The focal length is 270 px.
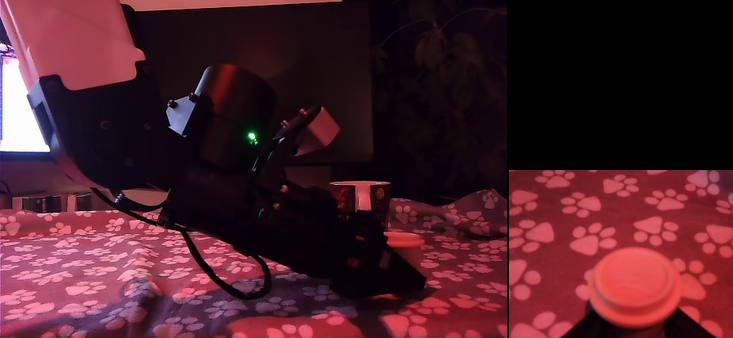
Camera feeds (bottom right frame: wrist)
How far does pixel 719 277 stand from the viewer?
16.2cm

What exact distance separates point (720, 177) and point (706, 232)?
6.1 centimetres

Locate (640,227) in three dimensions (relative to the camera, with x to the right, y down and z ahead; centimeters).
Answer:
(1.4, -1.9, 19.2)

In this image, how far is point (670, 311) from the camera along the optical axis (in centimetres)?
9.6

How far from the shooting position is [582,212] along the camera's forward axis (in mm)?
202

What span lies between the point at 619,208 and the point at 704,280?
87 millimetres

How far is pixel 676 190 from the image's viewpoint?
228mm

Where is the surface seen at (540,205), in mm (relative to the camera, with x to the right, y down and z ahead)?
(-62, -38, 206)

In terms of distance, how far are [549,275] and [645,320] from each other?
0.277 ft

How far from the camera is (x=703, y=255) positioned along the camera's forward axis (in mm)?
175

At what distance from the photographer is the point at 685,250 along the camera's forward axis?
0.177 m

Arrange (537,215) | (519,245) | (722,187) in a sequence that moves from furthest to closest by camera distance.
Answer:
1. (722,187)
2. (537,215)
3. (519,245)

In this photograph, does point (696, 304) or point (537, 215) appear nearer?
point (696, 304)

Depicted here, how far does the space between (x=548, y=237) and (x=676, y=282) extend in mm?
109

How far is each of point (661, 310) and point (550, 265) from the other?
0.299ft

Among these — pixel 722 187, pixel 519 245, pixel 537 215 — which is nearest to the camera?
pixel 519 245

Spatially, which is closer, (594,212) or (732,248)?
(732,248)

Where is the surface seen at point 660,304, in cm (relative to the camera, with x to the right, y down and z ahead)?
(1.4, 1.8, 9.4)

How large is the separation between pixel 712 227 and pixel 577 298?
0.363 feet

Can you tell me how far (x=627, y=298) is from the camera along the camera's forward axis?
0.309ft

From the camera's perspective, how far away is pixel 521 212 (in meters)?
0.199

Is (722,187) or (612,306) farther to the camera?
(722,187)

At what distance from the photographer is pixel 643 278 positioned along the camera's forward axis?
0.100 meters
